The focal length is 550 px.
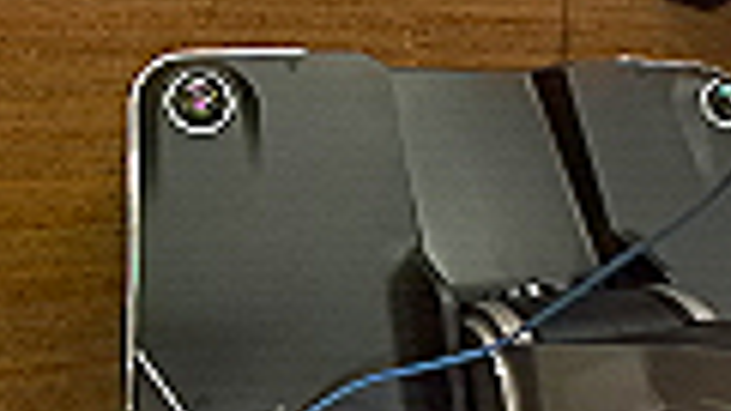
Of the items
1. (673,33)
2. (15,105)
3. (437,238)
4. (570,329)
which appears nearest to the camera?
(570,329)

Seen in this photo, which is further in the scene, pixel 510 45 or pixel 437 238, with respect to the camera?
pixel 510 45

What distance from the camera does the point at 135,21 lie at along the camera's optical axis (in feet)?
2.375

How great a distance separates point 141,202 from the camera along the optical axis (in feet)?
1.362

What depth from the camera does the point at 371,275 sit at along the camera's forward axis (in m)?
0.434

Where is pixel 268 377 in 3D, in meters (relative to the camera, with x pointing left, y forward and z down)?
(0.070, 0.394, 0.124)

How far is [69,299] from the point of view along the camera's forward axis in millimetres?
645

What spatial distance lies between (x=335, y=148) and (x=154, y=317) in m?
0.195

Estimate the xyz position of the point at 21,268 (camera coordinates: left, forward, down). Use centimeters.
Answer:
(40.8, 64.2, 7.5)

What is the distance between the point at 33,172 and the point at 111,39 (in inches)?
7.82

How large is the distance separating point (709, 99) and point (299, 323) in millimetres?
488

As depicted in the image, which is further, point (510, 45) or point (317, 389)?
point (510, 45)

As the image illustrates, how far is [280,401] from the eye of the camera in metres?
0.390

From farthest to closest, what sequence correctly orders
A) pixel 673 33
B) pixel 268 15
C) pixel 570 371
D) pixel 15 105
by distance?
pixel 673 33 → pixel 268 15 → pixel 15 105 → pixel 570 371

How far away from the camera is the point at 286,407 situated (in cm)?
38.9

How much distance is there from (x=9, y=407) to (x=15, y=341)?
2.89 inches

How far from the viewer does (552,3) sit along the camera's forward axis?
2.966 feet

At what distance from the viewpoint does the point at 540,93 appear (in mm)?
581

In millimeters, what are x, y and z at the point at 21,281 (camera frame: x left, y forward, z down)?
(406, 639, 89)

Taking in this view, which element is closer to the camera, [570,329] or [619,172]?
[570,329]

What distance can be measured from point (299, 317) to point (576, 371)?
0.197m

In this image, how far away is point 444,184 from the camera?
0.517 m

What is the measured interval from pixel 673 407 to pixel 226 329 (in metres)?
0.284
